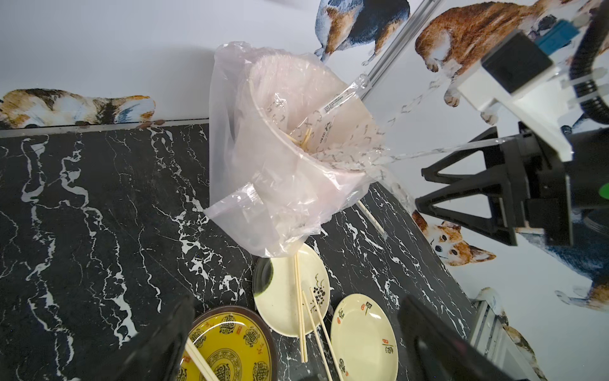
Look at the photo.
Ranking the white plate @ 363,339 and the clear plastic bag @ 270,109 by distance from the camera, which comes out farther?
white plate
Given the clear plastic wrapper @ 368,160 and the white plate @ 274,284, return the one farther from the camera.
white plate
